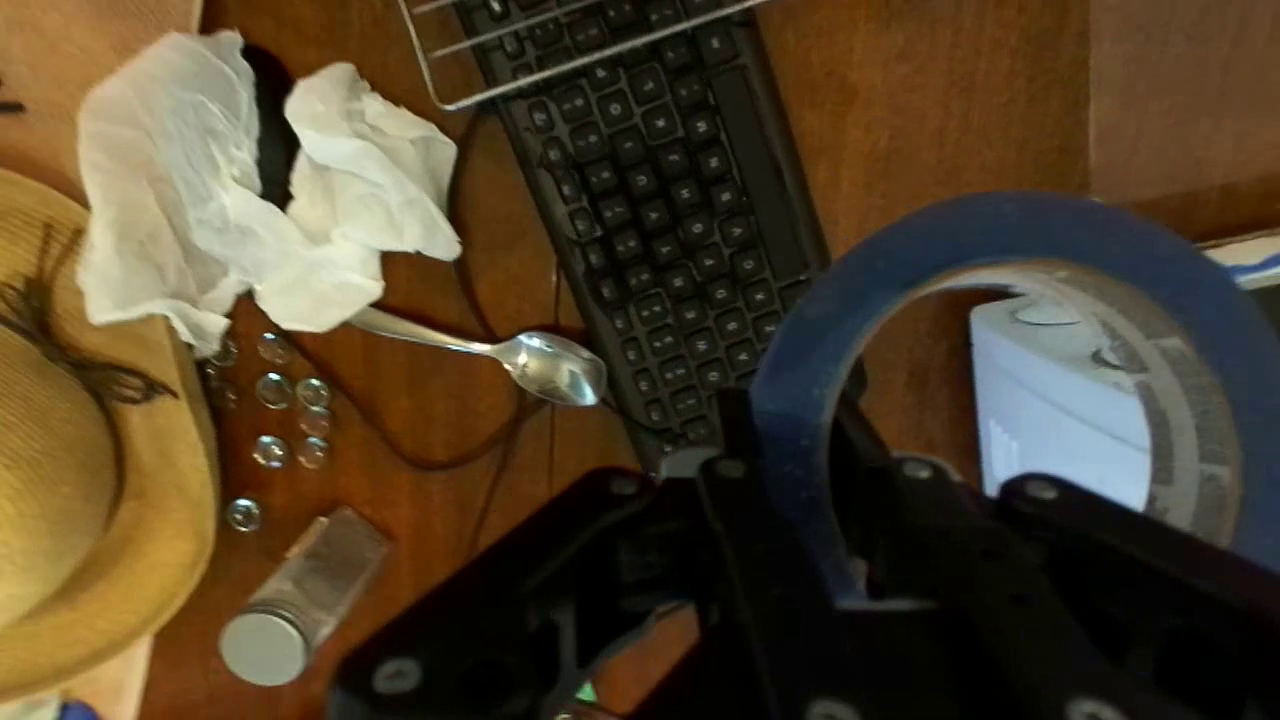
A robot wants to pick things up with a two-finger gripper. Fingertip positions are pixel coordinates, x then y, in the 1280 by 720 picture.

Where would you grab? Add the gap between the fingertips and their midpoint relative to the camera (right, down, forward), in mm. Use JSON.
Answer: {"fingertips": [[243, 574], [346, 646]], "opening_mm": 65, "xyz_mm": [-183, 129, 384]}

